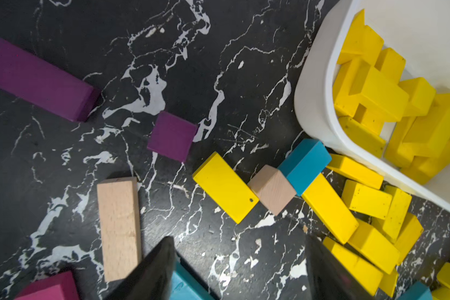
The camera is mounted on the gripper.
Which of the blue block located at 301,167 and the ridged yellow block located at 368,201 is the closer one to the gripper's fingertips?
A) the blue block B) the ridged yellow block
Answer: A)
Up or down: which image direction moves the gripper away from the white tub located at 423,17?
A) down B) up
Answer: A)
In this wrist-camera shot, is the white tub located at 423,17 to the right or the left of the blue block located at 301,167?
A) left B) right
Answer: B)
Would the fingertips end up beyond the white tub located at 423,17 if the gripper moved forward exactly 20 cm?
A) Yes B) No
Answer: A)
